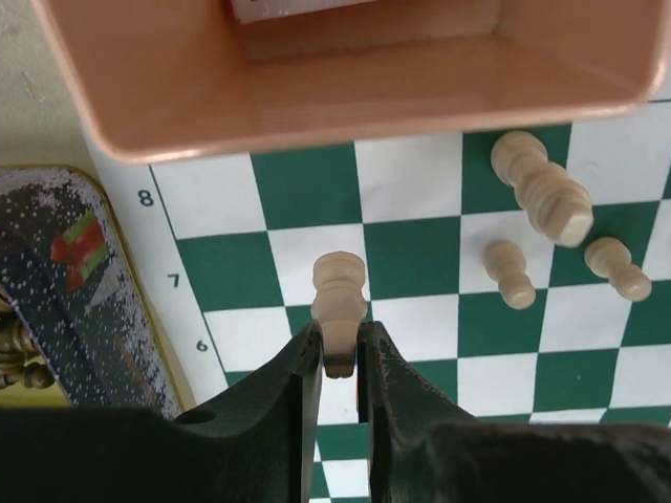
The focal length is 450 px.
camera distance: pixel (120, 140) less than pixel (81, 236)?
Yes.
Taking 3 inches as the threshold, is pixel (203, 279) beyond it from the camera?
Yes.
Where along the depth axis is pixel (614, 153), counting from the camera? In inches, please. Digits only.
5.8
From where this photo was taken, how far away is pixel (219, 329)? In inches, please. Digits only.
8.0
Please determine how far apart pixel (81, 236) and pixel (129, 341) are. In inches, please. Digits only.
2.0
